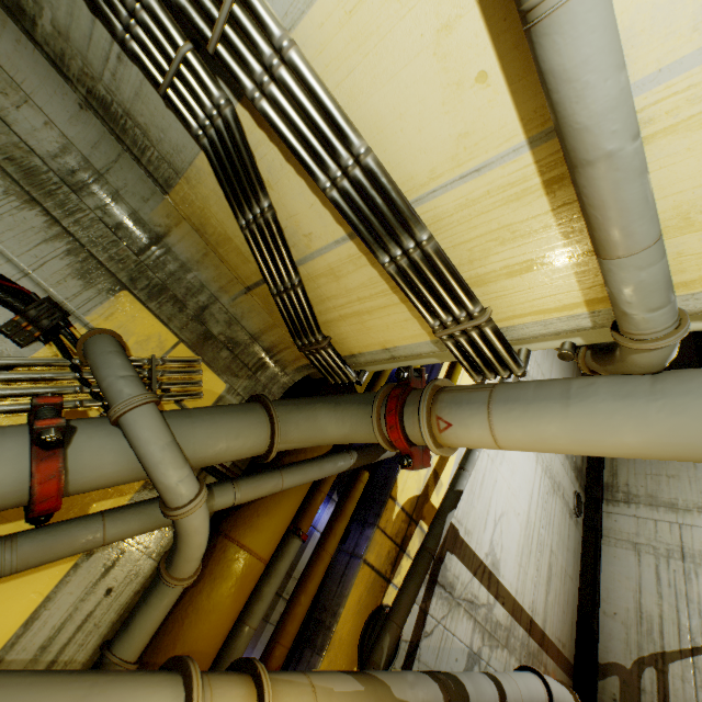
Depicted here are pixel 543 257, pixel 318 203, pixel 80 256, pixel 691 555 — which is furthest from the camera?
pixel 691 555

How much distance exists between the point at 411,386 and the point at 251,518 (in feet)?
6.80

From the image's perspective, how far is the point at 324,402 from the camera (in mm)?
3486

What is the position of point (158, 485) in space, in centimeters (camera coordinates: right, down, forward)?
(-130, 91, 238)

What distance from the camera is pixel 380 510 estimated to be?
5133 mm

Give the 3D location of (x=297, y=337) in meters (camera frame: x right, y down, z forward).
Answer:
(-0.54, -0.14, 3.59)

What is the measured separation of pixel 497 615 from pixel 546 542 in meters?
3.27

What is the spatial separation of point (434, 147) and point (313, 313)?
1.74 m

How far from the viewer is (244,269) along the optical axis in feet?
11.0

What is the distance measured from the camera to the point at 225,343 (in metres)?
3.75

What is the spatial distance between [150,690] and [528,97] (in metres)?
3.65

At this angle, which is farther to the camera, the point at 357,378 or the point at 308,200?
the point at 357,378

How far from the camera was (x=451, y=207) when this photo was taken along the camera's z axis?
205cm

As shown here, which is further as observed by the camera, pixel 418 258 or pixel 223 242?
pixel 223 242

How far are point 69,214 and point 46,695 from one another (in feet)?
10.5

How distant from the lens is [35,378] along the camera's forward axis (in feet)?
8.52

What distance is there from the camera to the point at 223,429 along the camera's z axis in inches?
113

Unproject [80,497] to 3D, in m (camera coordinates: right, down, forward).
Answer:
(-2.12, 1.15, 2.75)

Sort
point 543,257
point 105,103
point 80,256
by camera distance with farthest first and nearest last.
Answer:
1. point 80,256
2. point 105,103
3. point 543,257

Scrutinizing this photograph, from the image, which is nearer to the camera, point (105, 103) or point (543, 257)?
point (543, 257)

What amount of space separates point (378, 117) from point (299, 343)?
87.3 inches

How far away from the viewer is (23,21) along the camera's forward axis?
2484mm

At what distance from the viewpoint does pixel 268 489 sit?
344 centimetres
